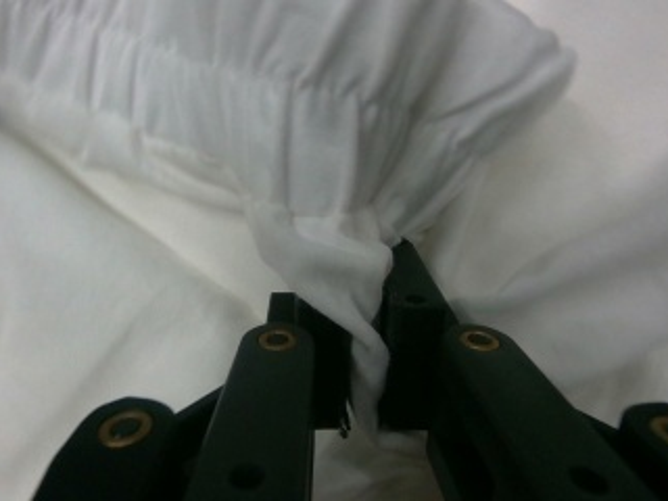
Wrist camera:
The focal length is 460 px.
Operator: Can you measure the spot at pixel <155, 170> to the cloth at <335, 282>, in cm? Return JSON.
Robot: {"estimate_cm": 8.1}
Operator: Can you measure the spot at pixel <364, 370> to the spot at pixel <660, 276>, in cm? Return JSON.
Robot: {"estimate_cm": 7.2}
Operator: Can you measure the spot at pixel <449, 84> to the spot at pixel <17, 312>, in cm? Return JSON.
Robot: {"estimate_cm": 12.3}
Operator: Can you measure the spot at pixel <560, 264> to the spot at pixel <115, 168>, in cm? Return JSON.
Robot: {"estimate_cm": 13.1}
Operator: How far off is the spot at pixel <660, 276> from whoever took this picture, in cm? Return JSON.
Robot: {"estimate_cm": 10.4}
